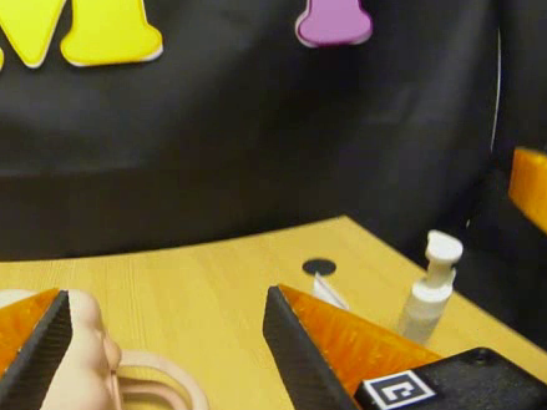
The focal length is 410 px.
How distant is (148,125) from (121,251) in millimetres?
236

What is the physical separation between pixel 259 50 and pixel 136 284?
42.7cm

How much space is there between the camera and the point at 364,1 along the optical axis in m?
0.553

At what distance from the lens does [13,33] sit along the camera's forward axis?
0.383 m

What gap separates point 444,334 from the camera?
45.8 centimetres

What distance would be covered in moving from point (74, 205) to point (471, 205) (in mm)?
809

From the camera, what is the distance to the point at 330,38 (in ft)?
1.816

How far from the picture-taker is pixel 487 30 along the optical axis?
0.663 m

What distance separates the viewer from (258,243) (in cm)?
67.3

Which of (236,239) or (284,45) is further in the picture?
(236,239)

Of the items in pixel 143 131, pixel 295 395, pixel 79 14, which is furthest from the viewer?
pixel 143 131

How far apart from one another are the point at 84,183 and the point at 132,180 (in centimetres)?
7.1

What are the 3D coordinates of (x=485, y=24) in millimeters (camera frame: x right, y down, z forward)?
(466, -374, 654)

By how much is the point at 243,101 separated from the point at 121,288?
358mm

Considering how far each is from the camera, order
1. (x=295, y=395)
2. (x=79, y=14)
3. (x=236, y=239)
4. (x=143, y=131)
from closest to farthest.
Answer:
(x=295, y=395), (x=79, y=14), (x=143, y=131), (x=236, y=239)

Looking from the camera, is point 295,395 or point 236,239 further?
point 236,239

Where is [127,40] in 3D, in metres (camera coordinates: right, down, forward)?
(-0.187, -0.243, 0.448)

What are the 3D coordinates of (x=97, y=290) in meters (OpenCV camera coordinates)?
(-0.243, 0.152, 0.524)

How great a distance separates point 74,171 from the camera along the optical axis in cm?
49.9

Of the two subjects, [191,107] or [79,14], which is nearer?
[79,14]

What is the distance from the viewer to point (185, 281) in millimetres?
568

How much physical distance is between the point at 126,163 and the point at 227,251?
0.235m

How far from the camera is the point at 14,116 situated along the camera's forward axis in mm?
430
